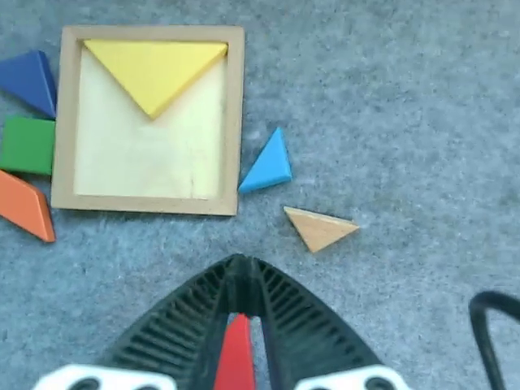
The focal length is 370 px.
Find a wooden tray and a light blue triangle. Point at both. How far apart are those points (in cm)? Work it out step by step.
Wooden tray: at (234, 122), depth ~ 23.2 cm
Light blue triangle: at (268, 165), depth ~ 22.7 cm
Difference across the image ~ 3.5 cm
Depth difference = 23.2 - 22.7 = 0.5 cm
Distance = sqrt(difference across the image**2 + depth difference**2) = sqrt(3.5**2 + 0.5**2) = 3.5 cm
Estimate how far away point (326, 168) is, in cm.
23.4
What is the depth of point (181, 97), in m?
0.238
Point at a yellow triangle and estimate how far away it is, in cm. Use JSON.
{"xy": [153, 68], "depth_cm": 23.5}
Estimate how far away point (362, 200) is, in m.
0.232
